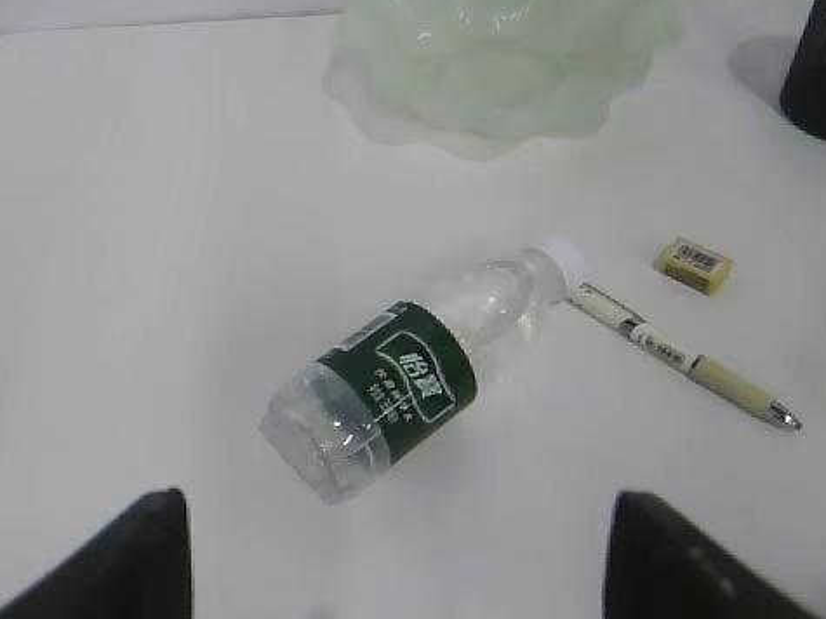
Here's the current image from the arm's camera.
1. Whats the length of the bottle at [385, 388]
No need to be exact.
0.18 m
